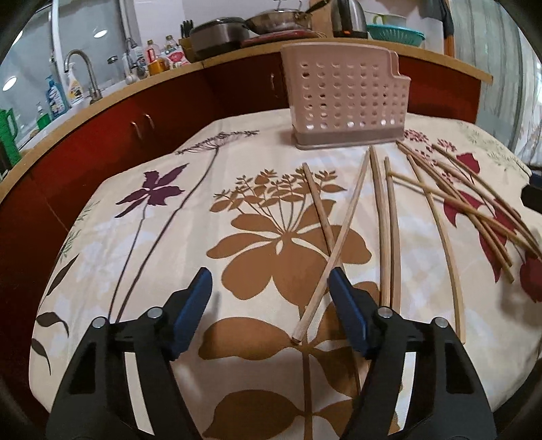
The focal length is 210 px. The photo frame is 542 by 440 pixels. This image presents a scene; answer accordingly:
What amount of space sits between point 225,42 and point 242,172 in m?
0.922

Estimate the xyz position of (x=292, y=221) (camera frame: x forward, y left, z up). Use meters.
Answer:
(0.184, -0.019, -0.002)

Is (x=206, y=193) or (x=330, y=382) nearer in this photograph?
(x=330, y=382)

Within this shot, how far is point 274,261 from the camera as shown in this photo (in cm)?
15.7

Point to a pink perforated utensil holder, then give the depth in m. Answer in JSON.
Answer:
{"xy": [342, 98], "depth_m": 0.224}

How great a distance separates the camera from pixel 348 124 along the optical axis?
25.3 cm

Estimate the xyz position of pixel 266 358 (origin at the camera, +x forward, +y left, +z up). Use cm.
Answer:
(10.6, 0.3, -8.5)

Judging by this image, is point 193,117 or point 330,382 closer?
point 330,382

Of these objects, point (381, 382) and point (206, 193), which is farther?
point (206, 193)

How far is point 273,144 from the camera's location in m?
0.302

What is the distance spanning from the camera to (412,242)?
145mm

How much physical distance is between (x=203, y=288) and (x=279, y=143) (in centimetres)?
25.6

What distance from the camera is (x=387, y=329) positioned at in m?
0.064

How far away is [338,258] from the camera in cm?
15.0

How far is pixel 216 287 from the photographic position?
0.147 meters

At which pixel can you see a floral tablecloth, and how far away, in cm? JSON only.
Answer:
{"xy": [136, 244], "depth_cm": 19.3}

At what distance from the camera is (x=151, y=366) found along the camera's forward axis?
47 mm

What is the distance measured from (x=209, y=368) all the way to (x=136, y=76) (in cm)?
132.6

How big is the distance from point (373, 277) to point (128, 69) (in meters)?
1.423
